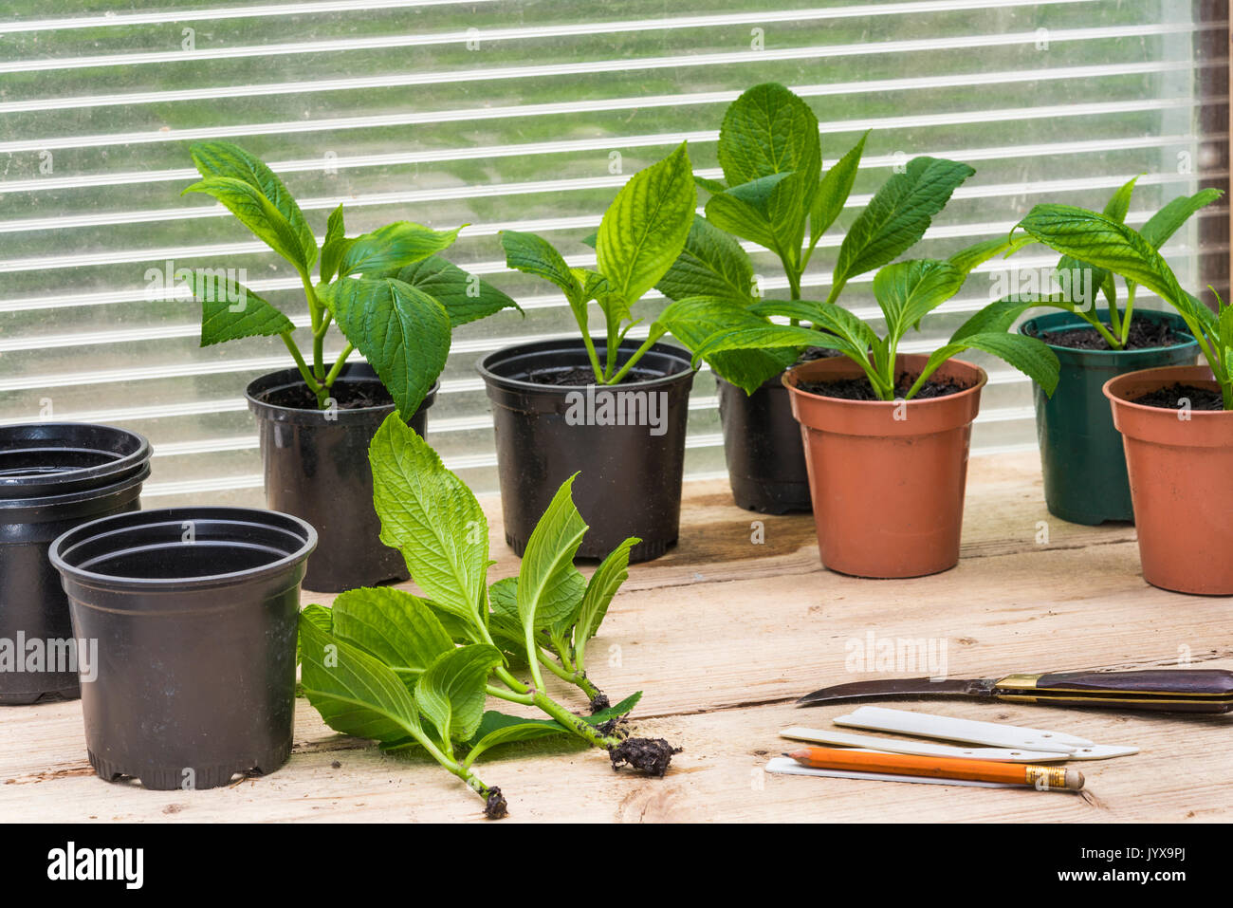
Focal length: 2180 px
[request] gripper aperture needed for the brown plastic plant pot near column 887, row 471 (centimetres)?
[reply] I'd say 11.1 cm.
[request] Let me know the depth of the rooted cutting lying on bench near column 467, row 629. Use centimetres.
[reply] Approximately 98.4 cm.
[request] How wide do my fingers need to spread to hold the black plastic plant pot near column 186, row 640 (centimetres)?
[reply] I'd estimate 11.6 cm.
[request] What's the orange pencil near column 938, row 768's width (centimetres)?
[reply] That'd be about 0.8 cm.
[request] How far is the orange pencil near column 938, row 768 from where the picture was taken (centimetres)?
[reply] Somewhere near 90.5 cm.
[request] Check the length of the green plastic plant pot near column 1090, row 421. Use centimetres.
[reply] 11.6 cm, roughly.
